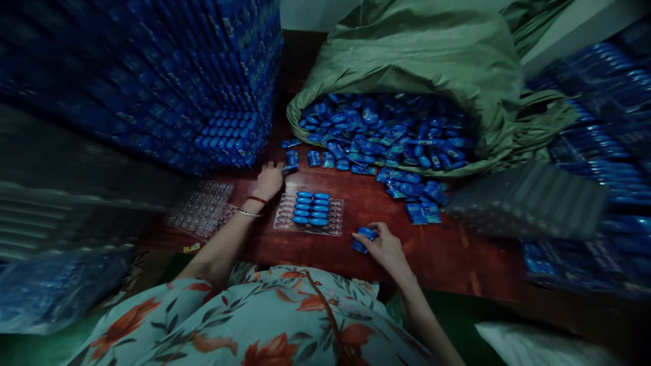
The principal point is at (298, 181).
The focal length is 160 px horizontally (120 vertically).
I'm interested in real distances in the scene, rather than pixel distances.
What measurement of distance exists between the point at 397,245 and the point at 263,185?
1.082 ft

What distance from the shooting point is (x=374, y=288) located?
14.48 inches

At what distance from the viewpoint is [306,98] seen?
0.413 meters

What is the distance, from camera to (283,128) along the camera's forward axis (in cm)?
64.8

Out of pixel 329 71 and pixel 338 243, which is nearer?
pixel 338 243

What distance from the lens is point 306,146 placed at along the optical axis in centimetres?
52.6

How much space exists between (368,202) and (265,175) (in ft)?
0.956

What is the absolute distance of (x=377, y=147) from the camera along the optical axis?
0.435 m

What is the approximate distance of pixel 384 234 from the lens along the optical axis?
0.331 metres

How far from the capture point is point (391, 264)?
0.287m

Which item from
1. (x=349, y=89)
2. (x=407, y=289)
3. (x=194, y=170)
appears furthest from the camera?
(x=194, y=170)

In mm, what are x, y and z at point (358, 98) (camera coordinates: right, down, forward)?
(163, -300, 435)

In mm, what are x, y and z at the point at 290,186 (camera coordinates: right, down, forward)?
(-22, 19, 469)

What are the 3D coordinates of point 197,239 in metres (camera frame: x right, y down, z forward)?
(-0.246, 0.187, 0.392)

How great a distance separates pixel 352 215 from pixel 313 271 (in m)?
0.196

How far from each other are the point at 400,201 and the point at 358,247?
198mm

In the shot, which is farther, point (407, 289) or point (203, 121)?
point (203, 121)

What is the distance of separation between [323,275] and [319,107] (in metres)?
0.519

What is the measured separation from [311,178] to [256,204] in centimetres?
19.5

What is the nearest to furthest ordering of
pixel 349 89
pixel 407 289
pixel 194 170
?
pixel 407 289, pixel 349 89, pixel 194 170

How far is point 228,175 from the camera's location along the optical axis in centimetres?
47.5

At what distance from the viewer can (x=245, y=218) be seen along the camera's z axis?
33.3 centimetres

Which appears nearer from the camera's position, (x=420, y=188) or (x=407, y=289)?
(x=407, y=289)
